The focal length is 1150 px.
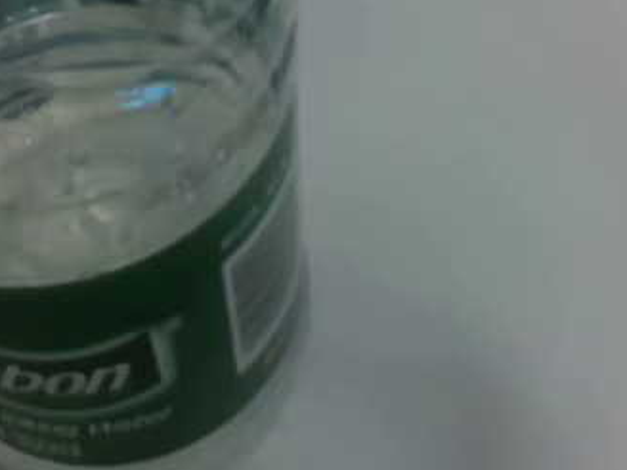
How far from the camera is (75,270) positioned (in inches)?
4.80

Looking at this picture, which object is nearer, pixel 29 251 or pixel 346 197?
pixel 29 251

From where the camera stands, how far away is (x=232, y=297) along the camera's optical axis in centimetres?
14.4

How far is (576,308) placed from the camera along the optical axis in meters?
0.22

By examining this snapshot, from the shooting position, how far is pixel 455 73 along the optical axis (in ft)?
0.83

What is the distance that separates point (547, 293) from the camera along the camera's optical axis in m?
0.22

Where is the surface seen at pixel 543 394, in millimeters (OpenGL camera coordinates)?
(41, -28, -209)

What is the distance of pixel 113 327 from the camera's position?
133 mm

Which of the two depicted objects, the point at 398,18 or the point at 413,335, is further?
the point at 398,18

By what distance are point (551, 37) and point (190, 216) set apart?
6.22 inches

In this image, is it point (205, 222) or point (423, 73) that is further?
point (423, 73)

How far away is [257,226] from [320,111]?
0.11 m

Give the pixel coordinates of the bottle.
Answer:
(71,161)

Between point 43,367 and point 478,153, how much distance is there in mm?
127

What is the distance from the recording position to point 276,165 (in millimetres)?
135

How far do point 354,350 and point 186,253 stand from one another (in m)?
0.09

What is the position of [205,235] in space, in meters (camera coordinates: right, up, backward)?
(-0.012, 0.000, -0.129)

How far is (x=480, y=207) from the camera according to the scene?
0.763 ft
